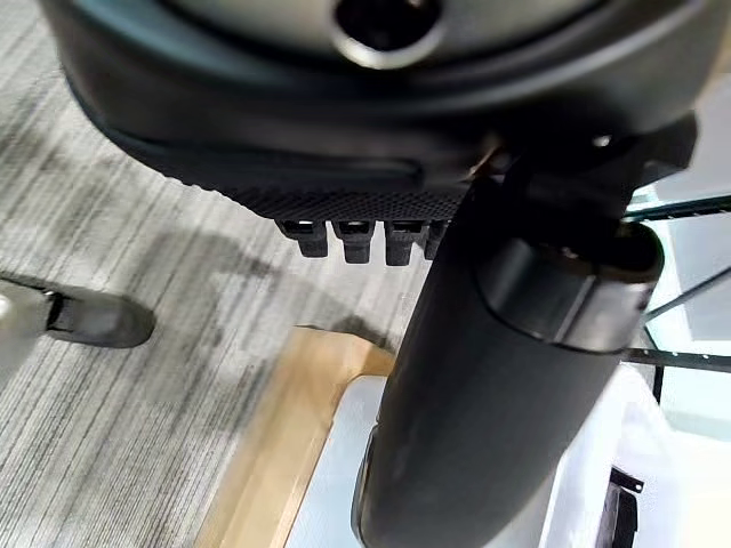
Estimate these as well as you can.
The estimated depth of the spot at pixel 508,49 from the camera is 4.3 cm.
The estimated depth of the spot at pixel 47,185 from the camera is 40.3 cm.
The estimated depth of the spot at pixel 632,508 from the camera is 42.0 cm.
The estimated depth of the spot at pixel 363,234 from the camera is 16.3 cm.
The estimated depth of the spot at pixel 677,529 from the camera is 44.6 cm.
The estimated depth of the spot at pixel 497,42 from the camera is 4.3 cm.
